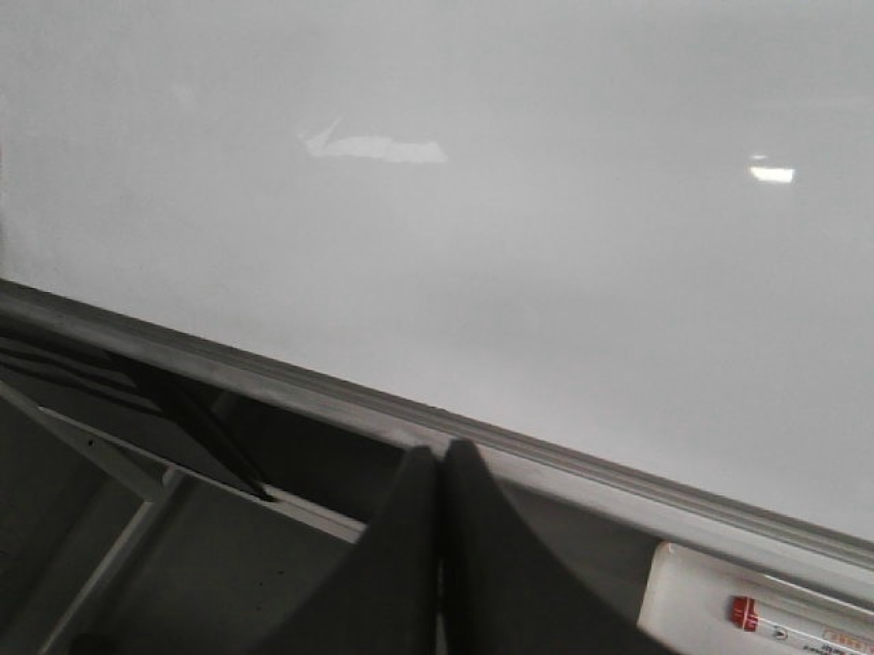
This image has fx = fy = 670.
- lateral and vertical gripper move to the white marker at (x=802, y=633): Right by 0.168 meters; down by 0.178 meters
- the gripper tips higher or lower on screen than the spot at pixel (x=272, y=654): Higher
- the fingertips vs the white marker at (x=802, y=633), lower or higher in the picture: Higher
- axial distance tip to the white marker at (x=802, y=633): 0.139 meters
